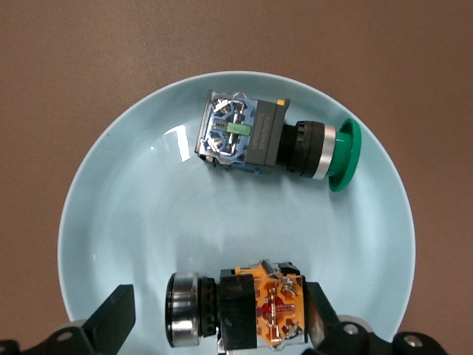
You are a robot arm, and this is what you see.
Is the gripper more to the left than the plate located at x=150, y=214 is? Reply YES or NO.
NO.
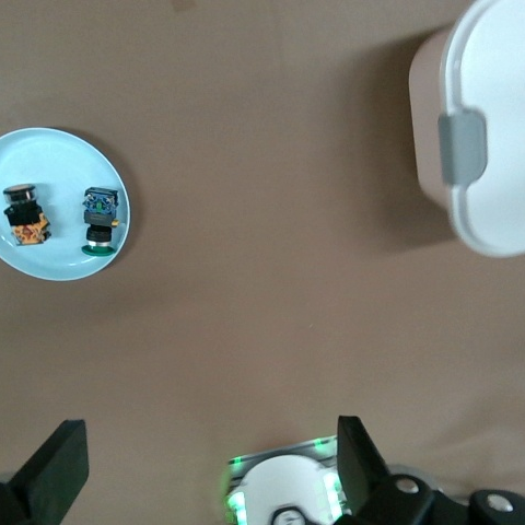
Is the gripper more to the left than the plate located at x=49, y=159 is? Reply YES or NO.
NO.
